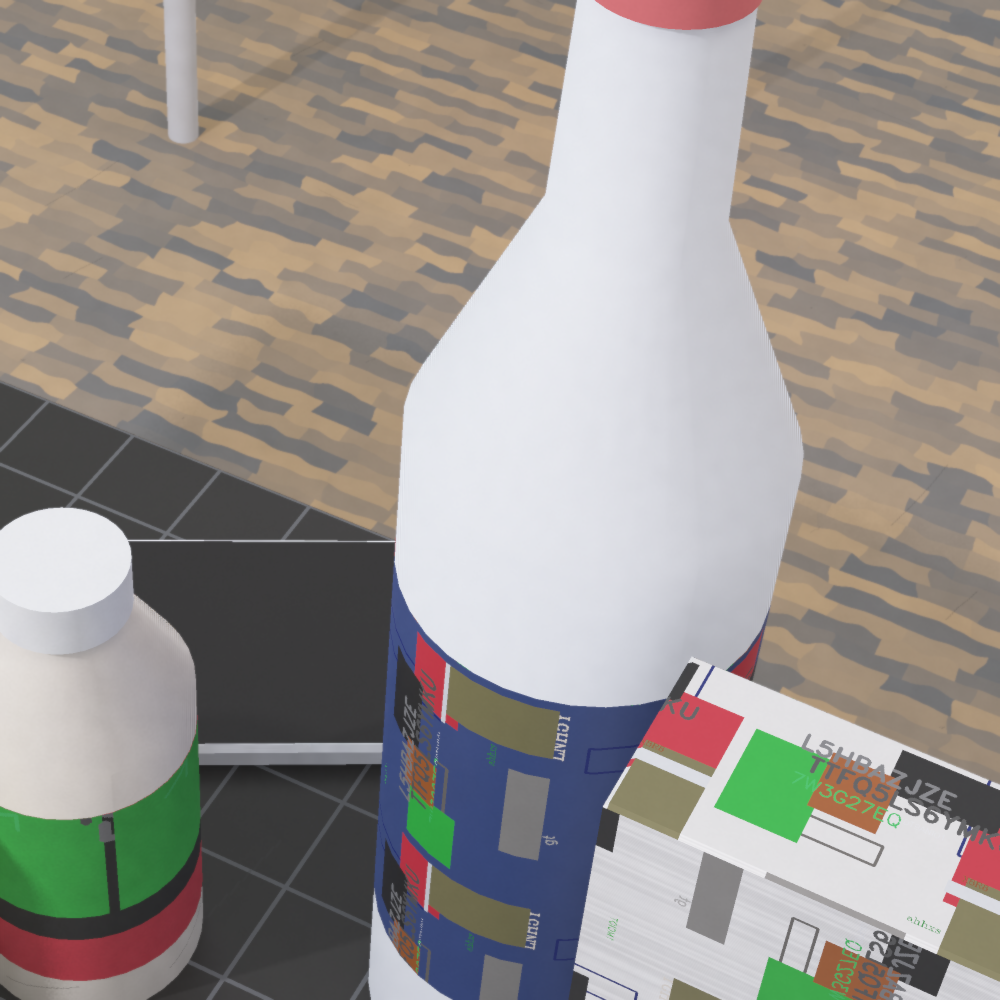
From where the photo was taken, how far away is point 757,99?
7.162 ft

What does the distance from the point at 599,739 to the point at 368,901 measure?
0.518ft

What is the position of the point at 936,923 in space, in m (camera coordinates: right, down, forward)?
(0.069, 0.067, 0.353)

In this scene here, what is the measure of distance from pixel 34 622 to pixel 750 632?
0.478 ft

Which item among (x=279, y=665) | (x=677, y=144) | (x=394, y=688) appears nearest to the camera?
(x=677, y=144)

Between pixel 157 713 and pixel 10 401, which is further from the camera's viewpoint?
pixel 10 401

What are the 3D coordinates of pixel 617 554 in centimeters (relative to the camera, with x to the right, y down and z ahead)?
(2.1, 1.0, 39.2)

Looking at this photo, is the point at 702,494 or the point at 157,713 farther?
the point at 157,713

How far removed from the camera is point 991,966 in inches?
13.70

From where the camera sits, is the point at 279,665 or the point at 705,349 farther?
the point at 279,665

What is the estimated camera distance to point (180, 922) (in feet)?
1.740

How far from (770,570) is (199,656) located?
9.07 inches

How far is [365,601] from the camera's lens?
2.049ft

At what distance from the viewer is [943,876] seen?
0.360 meters

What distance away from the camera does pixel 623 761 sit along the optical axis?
431 millimetres

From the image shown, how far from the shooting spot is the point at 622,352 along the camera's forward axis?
1.240ft

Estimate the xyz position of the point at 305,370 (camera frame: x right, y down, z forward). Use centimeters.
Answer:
(-16.2, -10.8, 185.0)

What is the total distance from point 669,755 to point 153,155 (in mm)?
1744

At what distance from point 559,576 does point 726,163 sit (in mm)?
79

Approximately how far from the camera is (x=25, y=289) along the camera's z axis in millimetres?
1896

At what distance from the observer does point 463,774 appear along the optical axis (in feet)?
1.455

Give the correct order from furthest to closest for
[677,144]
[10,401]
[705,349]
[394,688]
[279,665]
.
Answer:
[10,401] → [279,665] → [394,688] → [705,349] → [677,144]
